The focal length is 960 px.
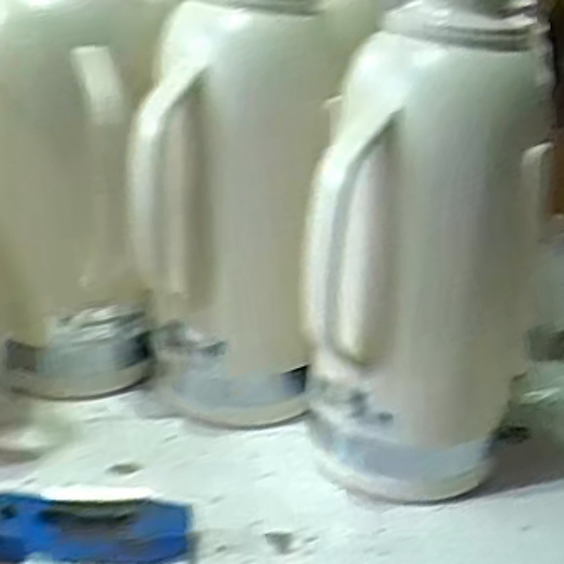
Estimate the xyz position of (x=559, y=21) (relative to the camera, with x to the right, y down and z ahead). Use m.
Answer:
(0.618, -0.580, 2.125)

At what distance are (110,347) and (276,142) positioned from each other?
240 mm

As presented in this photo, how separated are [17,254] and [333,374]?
0.925 feet

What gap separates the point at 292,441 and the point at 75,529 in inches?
7.88

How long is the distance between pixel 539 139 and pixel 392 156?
0.105 metres

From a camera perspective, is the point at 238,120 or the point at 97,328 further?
the point at 97,328

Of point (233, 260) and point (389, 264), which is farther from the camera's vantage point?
point (233, 260)

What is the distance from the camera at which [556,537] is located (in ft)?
2.238

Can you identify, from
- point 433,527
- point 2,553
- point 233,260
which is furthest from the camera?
point 233,260

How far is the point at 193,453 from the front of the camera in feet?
2.522

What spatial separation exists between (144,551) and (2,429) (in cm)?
22.4

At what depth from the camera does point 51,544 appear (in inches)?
24.99

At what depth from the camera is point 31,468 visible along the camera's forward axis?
724 millimetres

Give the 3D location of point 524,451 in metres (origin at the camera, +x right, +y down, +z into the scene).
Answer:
(0.204, 0.143, 0.788)

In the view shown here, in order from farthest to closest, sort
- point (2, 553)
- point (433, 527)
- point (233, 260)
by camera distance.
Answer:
point (233, 260) → point (433, 527) → point (2, 553)

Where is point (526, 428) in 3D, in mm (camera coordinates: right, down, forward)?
(211, 126, 811)

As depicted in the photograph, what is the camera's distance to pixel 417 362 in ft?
2.236

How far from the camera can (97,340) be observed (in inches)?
32.64

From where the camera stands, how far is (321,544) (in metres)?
0.668

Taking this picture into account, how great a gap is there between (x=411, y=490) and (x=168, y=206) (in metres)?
0.285

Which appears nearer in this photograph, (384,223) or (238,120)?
(384,223)

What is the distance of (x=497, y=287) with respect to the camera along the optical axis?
674 mm

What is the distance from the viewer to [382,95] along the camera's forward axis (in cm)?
63.3
